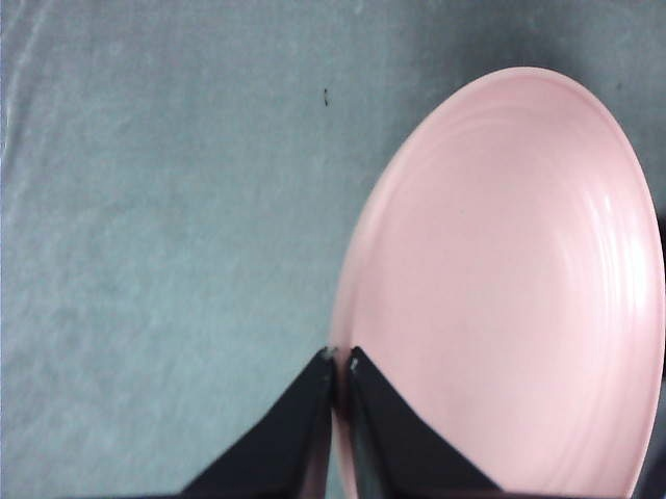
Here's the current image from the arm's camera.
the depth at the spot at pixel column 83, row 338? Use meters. 0.439 meters
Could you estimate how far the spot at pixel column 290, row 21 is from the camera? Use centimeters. 43.3 centimeters
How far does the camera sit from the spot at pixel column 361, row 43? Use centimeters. 41.7 centimeters
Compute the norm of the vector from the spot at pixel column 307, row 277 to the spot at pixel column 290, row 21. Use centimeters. 23.5 centimeters
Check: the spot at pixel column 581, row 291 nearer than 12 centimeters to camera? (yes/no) no
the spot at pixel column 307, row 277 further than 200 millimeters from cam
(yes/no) yes
